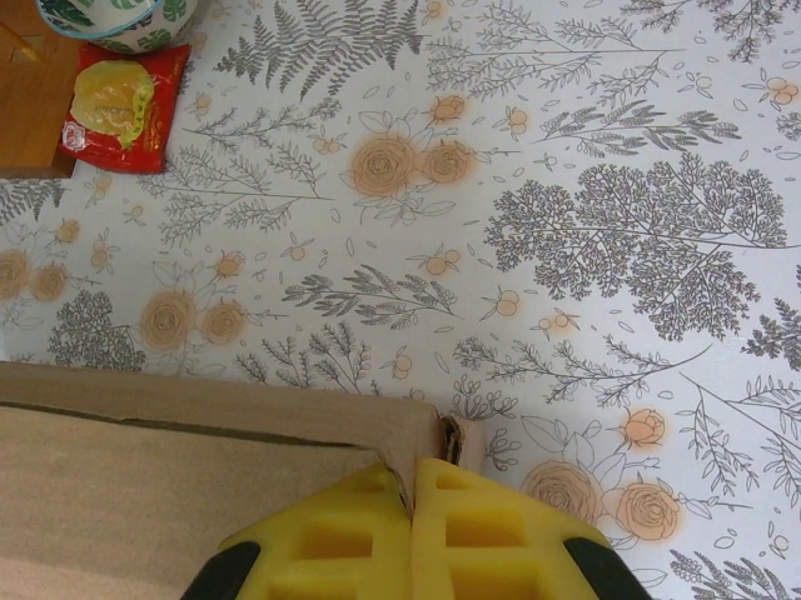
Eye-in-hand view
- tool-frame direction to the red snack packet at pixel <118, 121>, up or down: up
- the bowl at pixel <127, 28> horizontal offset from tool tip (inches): left 7
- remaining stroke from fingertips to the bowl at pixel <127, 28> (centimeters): 30
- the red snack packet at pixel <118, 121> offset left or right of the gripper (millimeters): left 206
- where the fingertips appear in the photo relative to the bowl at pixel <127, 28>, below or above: below
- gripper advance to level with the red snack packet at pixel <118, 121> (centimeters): 30
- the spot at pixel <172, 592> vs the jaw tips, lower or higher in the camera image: lower
